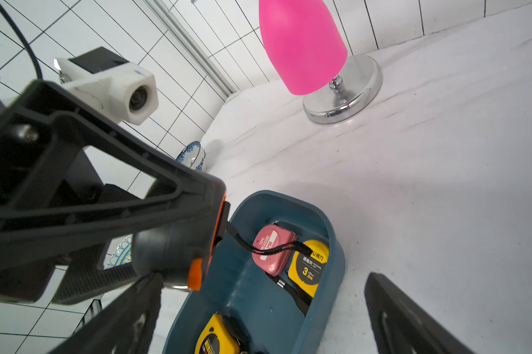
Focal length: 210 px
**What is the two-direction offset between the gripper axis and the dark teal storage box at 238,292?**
Shift it 3.8 centimetres left and 21.4 centimetres down.

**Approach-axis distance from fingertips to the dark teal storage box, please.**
Estimated 14.2 centimetres.

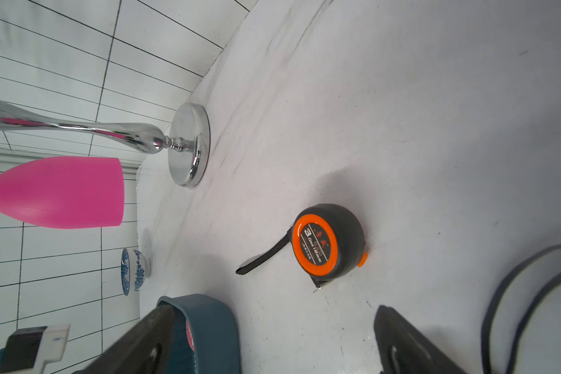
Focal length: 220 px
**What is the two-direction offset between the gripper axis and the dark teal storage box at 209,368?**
Shift it 7.7 centimetres left and 20.1 centimetres down.

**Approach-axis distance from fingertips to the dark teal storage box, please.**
Estimated 8.3 centimetres.

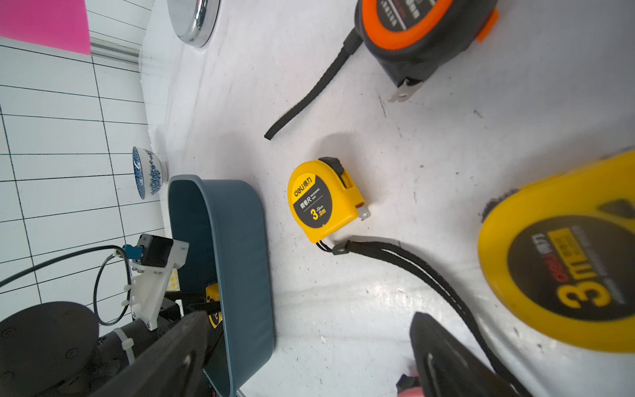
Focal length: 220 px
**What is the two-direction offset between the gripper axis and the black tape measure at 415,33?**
Shift it 4.4 centimetres right and 10.4 centimetres up.

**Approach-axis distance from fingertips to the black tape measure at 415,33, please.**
Estimated 5.1 centimetres.

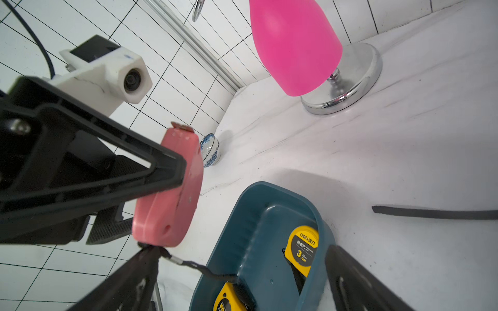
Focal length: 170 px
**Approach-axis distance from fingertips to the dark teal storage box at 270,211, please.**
Estimated 18.7 centimetres.

